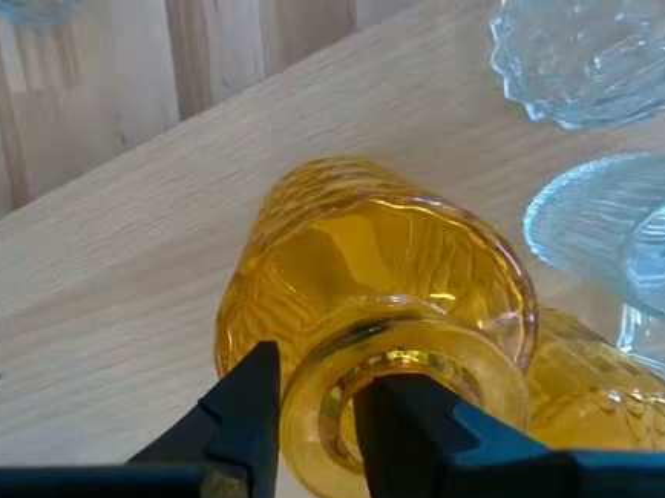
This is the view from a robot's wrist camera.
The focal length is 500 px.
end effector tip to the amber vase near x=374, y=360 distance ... 2.2 cm
